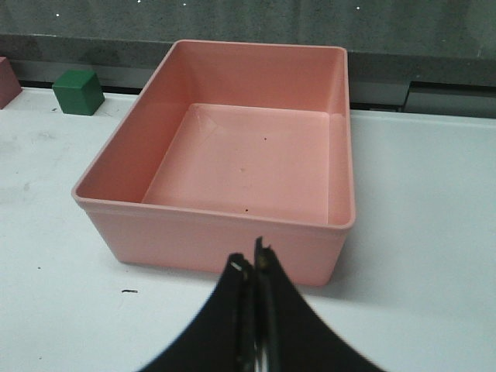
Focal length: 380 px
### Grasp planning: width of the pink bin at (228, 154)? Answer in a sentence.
The true width of the pink bin at (228, 154) is 23.6 centimetres.

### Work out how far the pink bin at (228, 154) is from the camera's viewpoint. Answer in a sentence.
The pink bin at (228, 154) is at a depth of 51.3 centimetres.

